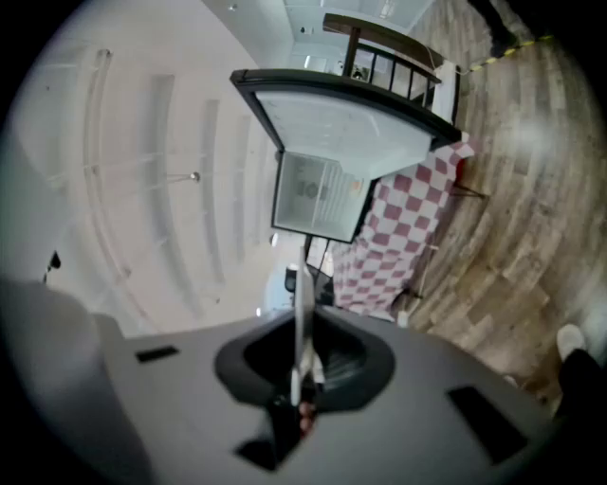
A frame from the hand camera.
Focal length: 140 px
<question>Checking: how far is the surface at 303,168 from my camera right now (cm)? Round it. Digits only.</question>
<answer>78</answer>
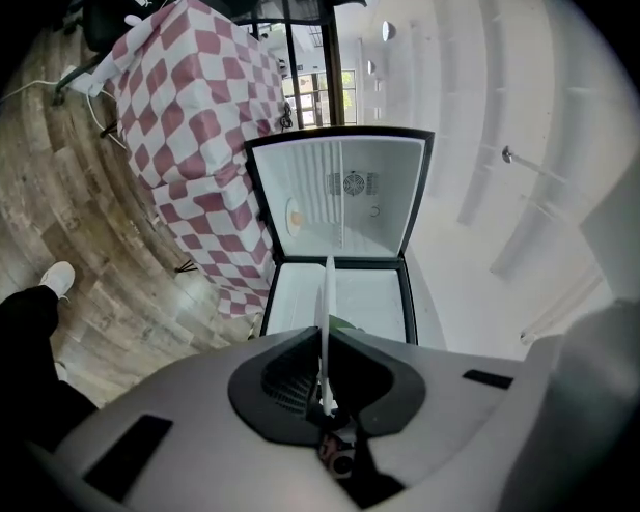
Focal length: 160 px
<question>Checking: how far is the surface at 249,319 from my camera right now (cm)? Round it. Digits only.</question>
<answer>161</answer>
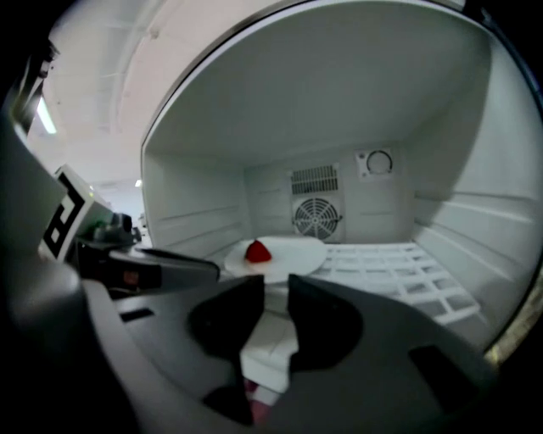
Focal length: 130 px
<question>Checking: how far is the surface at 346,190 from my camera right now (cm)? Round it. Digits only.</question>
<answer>20</answer>
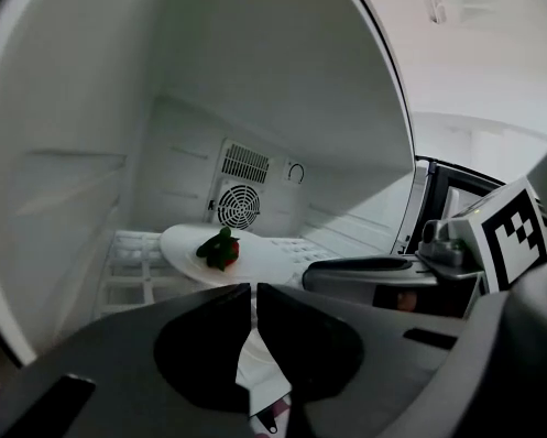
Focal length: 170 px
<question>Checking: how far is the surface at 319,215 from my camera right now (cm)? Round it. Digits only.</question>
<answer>35</answer>
